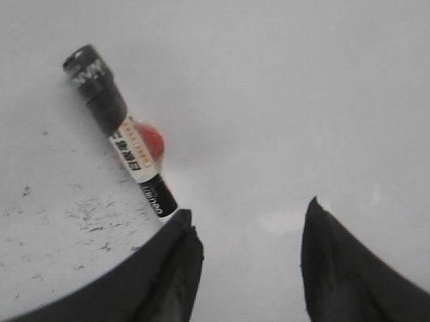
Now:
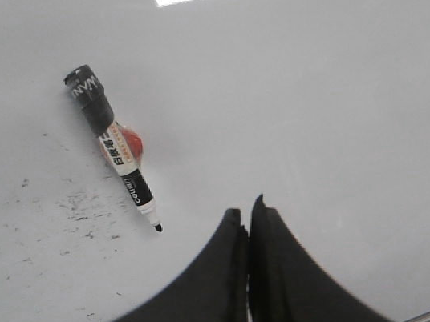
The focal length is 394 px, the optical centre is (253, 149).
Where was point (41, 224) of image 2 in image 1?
[49, 237]
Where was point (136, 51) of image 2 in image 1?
[151, 26]
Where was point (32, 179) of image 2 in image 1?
[34, 186]
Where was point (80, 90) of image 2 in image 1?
[82, 80]
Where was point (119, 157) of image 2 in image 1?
[135, 161]
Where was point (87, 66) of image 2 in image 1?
[90, 46]
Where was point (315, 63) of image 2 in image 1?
[377, 33]
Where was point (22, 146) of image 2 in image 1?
[19, 149]
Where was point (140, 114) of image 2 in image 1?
[160, 104]
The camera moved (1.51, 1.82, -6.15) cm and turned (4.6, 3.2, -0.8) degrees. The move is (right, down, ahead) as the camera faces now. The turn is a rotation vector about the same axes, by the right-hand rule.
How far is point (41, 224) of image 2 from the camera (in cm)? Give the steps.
Match in image 1: (49, 237)
Lens distortion: small
With the camera's turn undone = (49, 237) rotated by (-4.6, -3.2, 0.8) degrees = (14, 271)
Disparity in y = 271 − 224 = 47 px
Pixels from centre = 271 − 149 = 122 px
Depth = (focal length × move down − pixels from centre × move ahead) ÷ disparity = (394 × 1.82 − 122 × (-6.15)) ÷ 47 = (717.08 − (-750.3)) ÷ 47 = 1467.38 ÷ 47 = 31.2 cm
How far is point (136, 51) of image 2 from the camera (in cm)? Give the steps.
Match in image 1: (151, 26)
Lens distortion: small
With the camera's turn undone = (151, 26) rotated by (-4.6, -3.2, 0.8) degrees = (131, 57)
Disparity in y = 57 − 51 = 6 px, too small to triangulate
Depth ≈ 29.0 cm
